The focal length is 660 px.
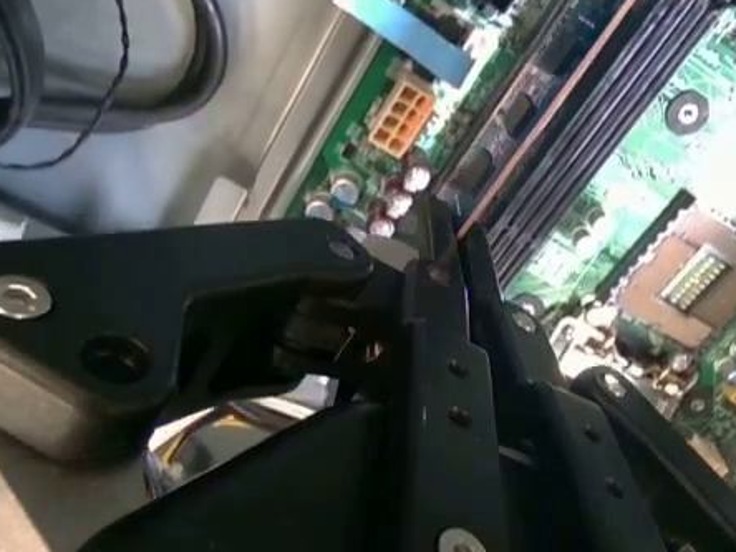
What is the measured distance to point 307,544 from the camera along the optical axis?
0.219 ft

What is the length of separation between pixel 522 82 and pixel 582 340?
8.6cm

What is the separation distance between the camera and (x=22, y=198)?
20.6 cm

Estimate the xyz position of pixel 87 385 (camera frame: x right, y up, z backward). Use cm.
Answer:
(-2.7, -1.1, -6.6)

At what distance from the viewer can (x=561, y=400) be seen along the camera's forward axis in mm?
95

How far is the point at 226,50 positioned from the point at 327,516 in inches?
5.64

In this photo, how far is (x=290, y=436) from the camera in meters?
0.08

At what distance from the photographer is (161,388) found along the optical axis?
0.07 m

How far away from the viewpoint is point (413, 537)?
6.3 cm

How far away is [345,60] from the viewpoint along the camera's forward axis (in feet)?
0.59

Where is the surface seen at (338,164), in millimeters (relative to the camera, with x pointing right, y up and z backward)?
(-8, 31, -182)

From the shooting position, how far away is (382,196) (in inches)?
7.00

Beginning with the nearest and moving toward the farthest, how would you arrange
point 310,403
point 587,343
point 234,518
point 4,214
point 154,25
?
1. point 234,518
2. point 4,214
3. point 154,25
4. point 587,343
5. point 310,403

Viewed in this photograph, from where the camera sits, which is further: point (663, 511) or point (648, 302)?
point (648, 302)

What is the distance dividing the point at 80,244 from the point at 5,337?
0.77 inches

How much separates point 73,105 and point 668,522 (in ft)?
0.56

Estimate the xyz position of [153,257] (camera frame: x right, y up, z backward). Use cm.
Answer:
(-2.8, 0.2, -8.8)

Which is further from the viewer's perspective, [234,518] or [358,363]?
[358,363]

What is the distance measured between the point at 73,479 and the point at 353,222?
126mm

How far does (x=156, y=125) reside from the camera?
0.20 meters

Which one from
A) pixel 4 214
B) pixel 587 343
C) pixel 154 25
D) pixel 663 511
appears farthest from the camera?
pixel 587 343

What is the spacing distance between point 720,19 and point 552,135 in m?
0.05
